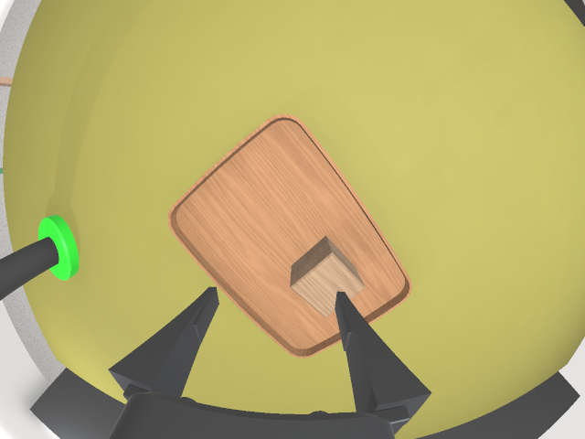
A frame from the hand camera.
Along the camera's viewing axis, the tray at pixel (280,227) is 18.5 cm out.
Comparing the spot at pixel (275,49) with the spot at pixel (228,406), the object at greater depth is the spot at pixel (228,406).
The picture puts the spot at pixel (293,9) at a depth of 14.1 cm.
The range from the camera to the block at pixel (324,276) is 15.3 cm.
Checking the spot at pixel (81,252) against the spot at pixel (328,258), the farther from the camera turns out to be the spot at pixel (81,252).
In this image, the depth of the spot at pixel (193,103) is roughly 16.4 cm.
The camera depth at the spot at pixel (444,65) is 14.7 cm.
